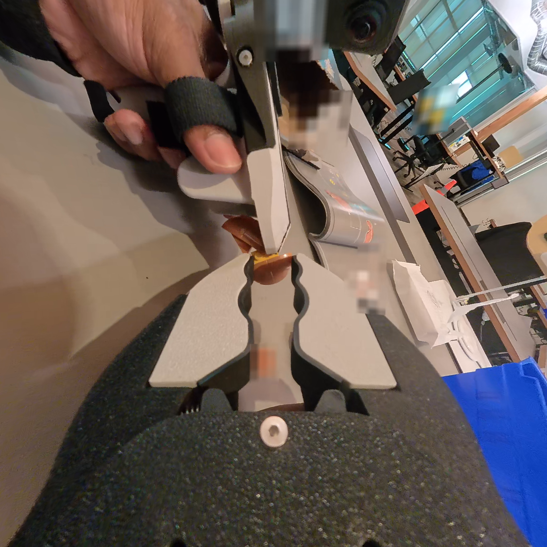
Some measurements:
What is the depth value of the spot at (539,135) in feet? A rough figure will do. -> about 16 ft
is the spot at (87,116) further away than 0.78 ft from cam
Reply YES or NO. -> NO
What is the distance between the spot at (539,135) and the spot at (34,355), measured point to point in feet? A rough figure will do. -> about 27 ft
